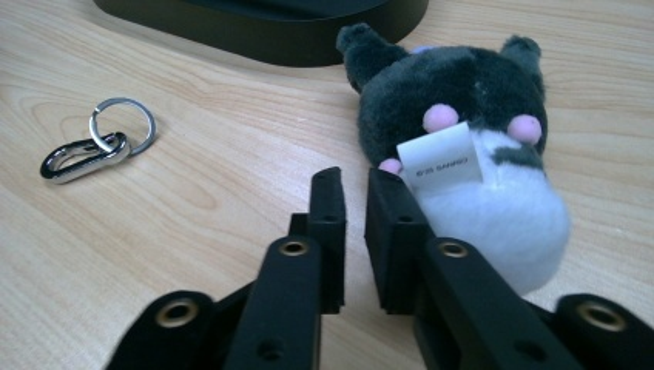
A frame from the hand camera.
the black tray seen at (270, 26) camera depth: 0.183 m
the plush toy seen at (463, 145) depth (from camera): 0.081 m
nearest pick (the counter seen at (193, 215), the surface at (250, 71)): The counter seen at (193, 215)
